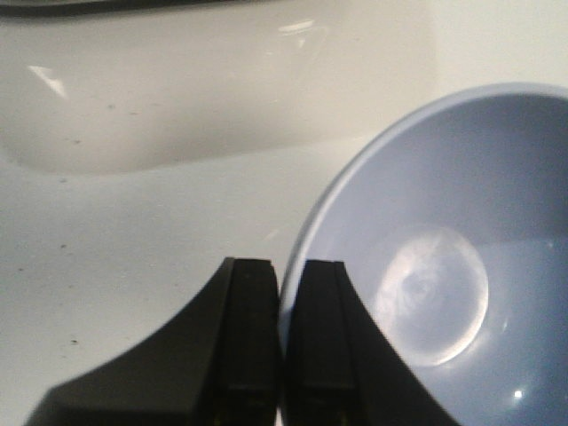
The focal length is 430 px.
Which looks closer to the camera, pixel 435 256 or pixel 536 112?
pixel 536 112

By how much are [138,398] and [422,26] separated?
0.29 m

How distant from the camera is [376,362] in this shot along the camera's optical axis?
0.255 ft

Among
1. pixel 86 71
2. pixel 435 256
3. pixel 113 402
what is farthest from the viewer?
pixel 86 71

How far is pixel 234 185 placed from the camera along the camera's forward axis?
0.26 m

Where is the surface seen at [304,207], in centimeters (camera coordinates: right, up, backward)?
(1.2, -0.8, -25.8)

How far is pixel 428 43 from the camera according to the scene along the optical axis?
28.9cm

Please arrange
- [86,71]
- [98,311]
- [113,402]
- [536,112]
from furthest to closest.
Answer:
[86,71], [98,311], [536,112], [113,402]

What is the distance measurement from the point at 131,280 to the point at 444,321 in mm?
162

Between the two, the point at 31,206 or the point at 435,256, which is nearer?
the point at 435,256

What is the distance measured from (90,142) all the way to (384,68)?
0.18m

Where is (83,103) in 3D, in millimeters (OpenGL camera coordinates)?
(-116, 52, -253)

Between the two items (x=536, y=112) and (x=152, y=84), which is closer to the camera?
(x=536, y=112)

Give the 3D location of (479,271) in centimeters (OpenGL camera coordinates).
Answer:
(7.3, -2.9, -16.4)

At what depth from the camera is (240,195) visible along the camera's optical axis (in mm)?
254

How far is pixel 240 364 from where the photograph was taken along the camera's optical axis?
0.252 ft

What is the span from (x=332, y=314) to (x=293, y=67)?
0.21 metres

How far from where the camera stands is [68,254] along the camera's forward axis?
0.780ft

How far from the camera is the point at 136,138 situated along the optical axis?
0.25 metres

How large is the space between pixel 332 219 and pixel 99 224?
0.16 m

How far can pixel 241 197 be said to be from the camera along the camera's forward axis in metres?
0.25

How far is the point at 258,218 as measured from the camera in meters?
0.25
